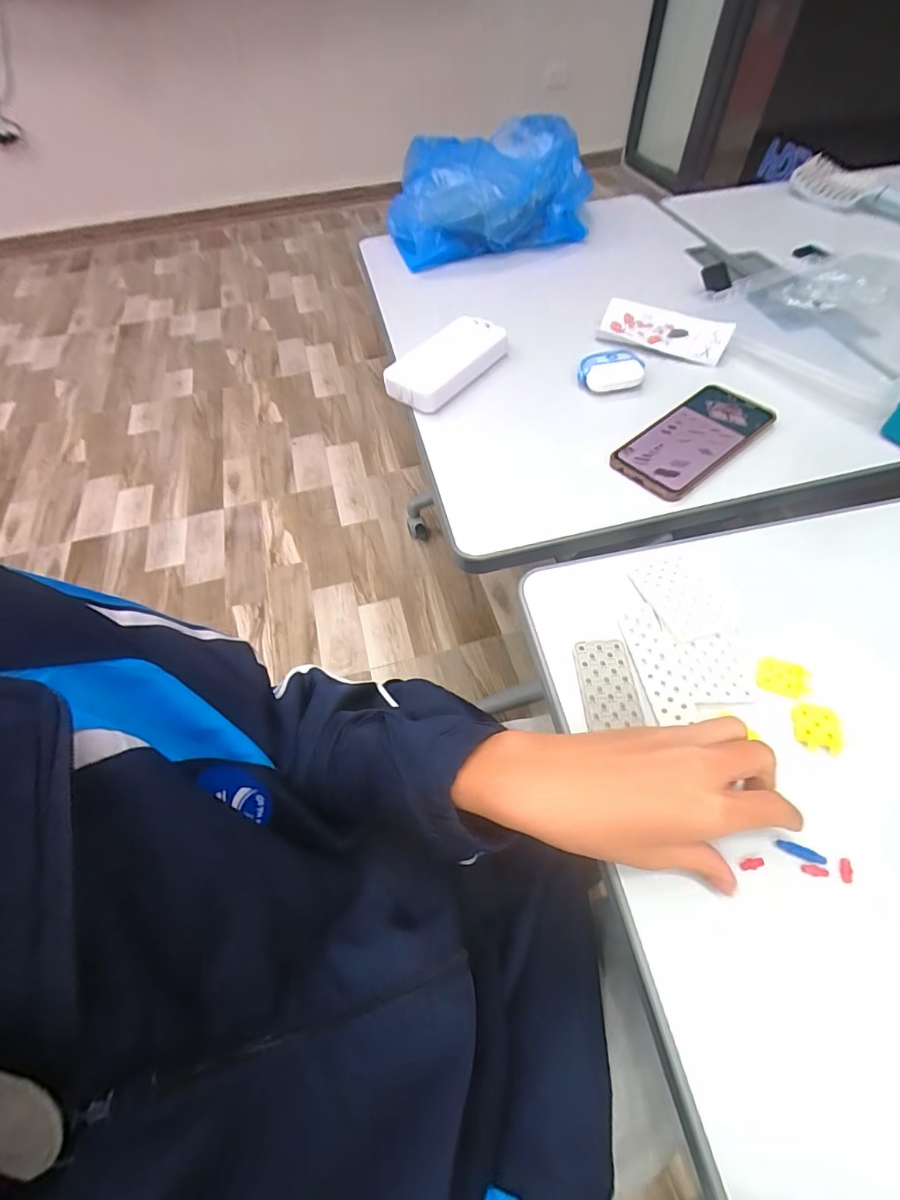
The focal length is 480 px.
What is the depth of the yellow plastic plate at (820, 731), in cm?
30.6
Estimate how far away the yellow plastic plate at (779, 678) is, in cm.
32.4
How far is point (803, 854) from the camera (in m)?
0.271
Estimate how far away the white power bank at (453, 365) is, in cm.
52.9
